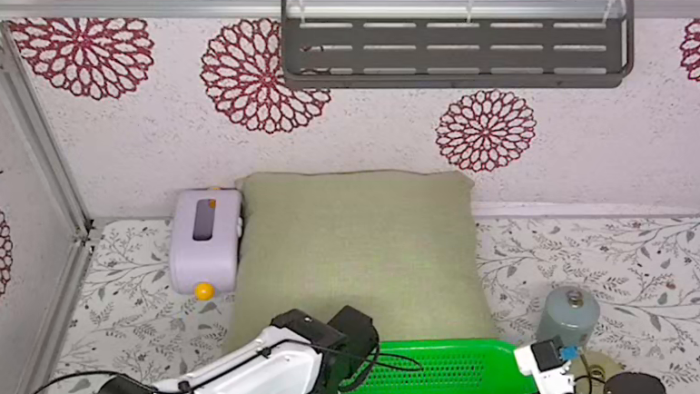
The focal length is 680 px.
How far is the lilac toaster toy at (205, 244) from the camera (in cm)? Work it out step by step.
Edge pixels: (169, 244), (241, 244)
Physical size ~ 11.6 cm
Size in pixels = 241 - 169 = 72 px
Depth = focal length * physical size / size in pixels = 680 * 11.6 / 72 = 109.6 cm
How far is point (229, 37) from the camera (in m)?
1.010
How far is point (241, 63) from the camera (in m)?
1.043
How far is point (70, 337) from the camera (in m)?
1.098
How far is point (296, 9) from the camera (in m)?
0.946
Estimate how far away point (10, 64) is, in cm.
100.0
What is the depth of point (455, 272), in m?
1.008
